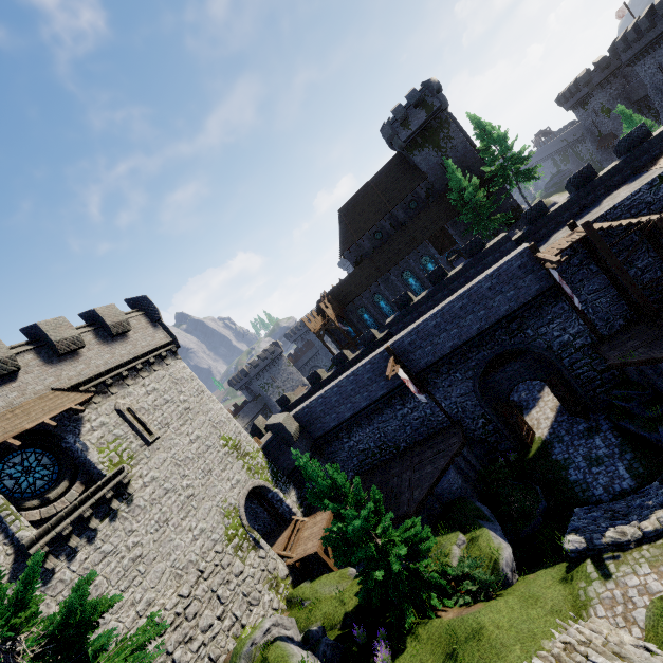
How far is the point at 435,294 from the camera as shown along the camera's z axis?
2390 cm

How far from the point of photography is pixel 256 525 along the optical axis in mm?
22883

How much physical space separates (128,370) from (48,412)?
516 centimetres

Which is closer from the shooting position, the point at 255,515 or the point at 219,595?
the point at 219,595

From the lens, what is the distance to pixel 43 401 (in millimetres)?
14485

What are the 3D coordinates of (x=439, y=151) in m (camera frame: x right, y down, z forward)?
(13.59, -22.62, 42.64)

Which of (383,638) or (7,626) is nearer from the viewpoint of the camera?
(7,626)

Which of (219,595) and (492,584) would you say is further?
(219,595)

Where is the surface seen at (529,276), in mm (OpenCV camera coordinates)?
(11027, -3060, 18820)

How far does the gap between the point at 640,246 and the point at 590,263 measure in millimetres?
2262

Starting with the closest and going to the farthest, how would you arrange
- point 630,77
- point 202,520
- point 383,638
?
point 383,638, point 202,520, point 630,77

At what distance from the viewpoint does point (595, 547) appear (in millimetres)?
11993

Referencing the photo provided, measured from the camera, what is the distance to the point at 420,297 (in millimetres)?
24387

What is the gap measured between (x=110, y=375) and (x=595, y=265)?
26504mm

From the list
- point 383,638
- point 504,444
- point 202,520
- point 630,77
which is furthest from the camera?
point 630,77

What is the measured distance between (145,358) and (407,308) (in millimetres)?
17462

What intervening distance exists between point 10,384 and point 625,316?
30104 mm

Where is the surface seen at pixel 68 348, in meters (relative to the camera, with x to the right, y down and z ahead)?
(-12.80, 0.83, 16.51)

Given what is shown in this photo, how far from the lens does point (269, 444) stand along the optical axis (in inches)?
918

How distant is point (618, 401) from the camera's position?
18309mm

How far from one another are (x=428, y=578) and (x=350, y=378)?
12303 mm

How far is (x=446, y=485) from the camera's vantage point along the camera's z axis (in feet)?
62.3

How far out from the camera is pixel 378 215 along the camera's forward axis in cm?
4655
